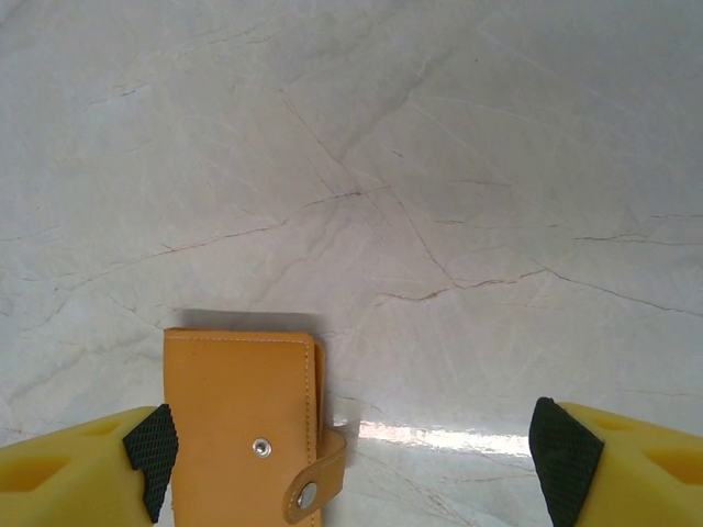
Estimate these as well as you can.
[request] camera to the spot at pixel x=354, y=233 distance pls
[A] 0.341 meters [B] 0.189 meters [C] 0.058 meters [D] 0.104 meters
[reply] B
[request] Camera distance of the card holder at x=242, y=428?
[A] 0.757 meters [B] 0.100 meters [C] 0.196 meters [D] 0.385 meters
[reply] C
[request] How far apart are the card holder at x=242, y=428 and the spot at pixel x=632, y=64 in real space, point to point?
[A] 0.051 meters [B] 0.217 meters [C] 0.025 meters [D] 0.105 meters
[reply] B
[request] please estimate depth for the spot at pixel x=174, y=217
[A] 0.210 meters [B] 0.325 meters [C] 0.504 meters [D] 0.782 meters
[reply] A
[request] Tell me: the spot at pixel x=522, y=407 or the spot at pixel x=119, y=103, which is nearer the camera?
[A] the spot at pixel x=522, y=407 [B] the spot at pixel x=119, y=103
[reply] A
[request] How far off is the spot at pixel x=431, y=286 from the spot at pixel x=522, y=407?
[A] 0.185 meters [B] 0.108 meters [C] 0.063 meters
[reply] C
[request] Need to know the nearer one: the spot at pixel x=431, y=286 or the spot at pixel x=65, y=508.
[A] the spot at pixel x=431, y=286 [B] the spot at pixel x=65, y=508
[reply] B
